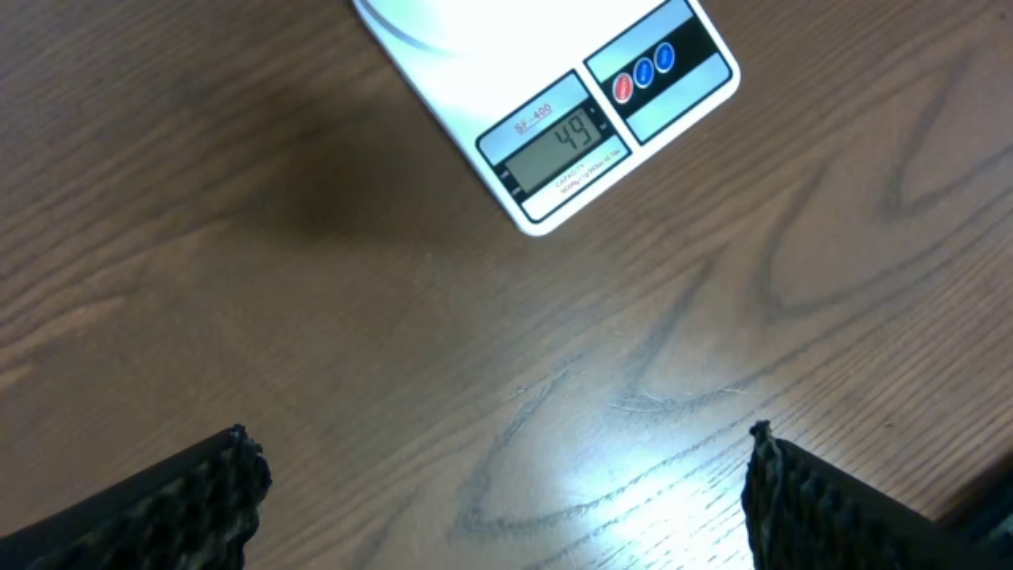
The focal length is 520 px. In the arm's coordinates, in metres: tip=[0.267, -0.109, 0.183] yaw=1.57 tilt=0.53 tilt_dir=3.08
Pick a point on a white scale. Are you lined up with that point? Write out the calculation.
White scale: at (564, 84)
Spot straight below the gripper: (495, 373)
Gap right in the picture ≈ 0.035 m
Gap up in the picture ≈ 0.153 m
Picture right, in the arm's axes = (cos(yaw), sin(yaw)) = (cos(1.57), sin(1.57)) = (0.001, 1.000)
Picture up, in the arm's axes = (-sin(yaw), cos(yaw)) = (-1.000, 0.001)
Move = gap right × picture right + gap up × picture up = 0.035 × (0.001, 1.000) + 0.153 × (-1.000, 0.001) = (-0.153, 0.035) m
Goal = tip + move = (0.267, -0.109) + (-0.153, 0.035) = (0.114, -0.074) m
Length of the move = √((-0.153)² + 0.035²) = 0.157 m
Lined up (within 0.02 m)? 0.157 ≥ 0.02, so no
